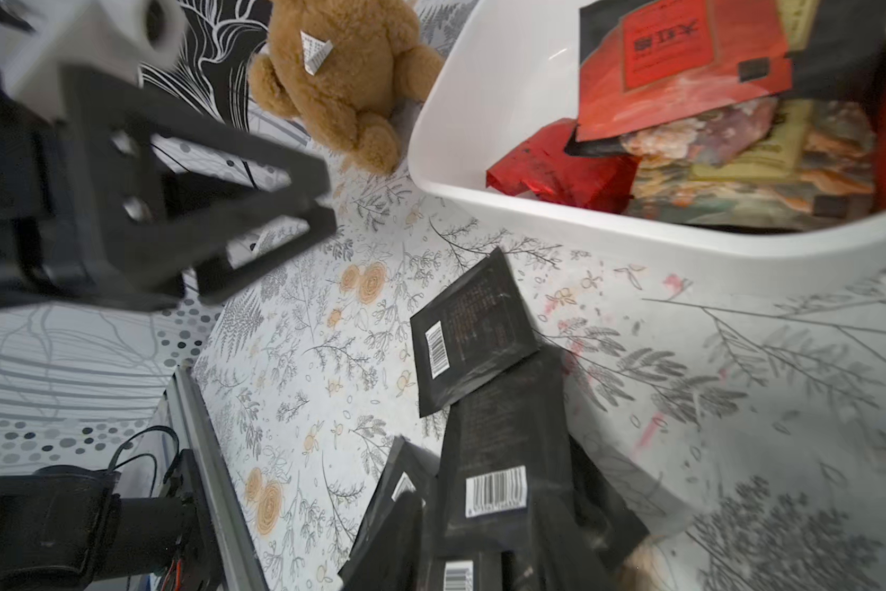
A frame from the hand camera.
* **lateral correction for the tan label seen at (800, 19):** right
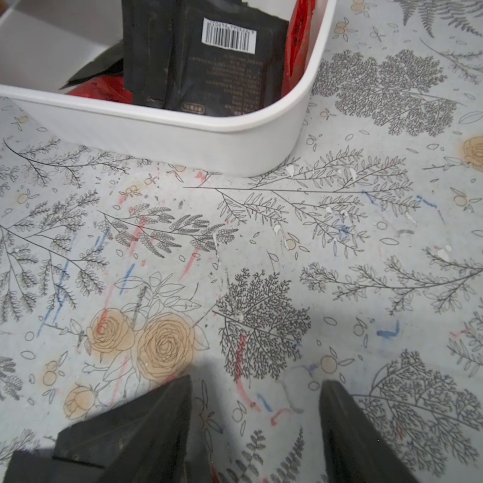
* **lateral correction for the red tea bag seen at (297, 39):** right
